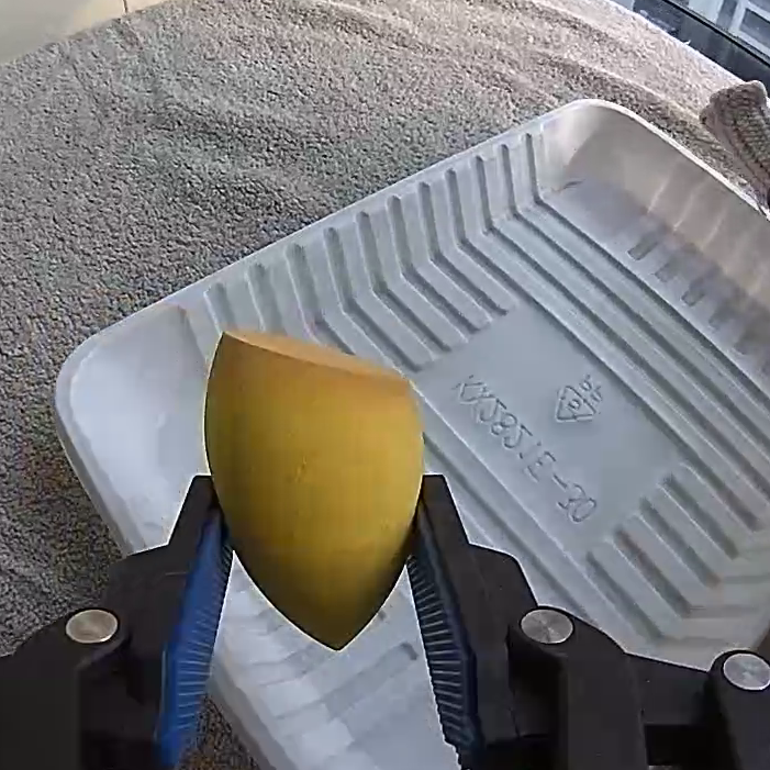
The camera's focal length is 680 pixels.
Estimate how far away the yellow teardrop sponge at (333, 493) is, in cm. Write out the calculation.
Physical size ≈ 3.3 cm
Endpoints: (213, 483), (416, 501)
Size in pixels = √((416 - 213)² + (501 - 483)²) = 204 px
Depth = focal length × physical size / size in pixels = 680 × 3.3 / 204 = 11.0 cm
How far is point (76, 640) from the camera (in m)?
0.073
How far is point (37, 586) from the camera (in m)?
0.186
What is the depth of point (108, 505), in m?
0.173
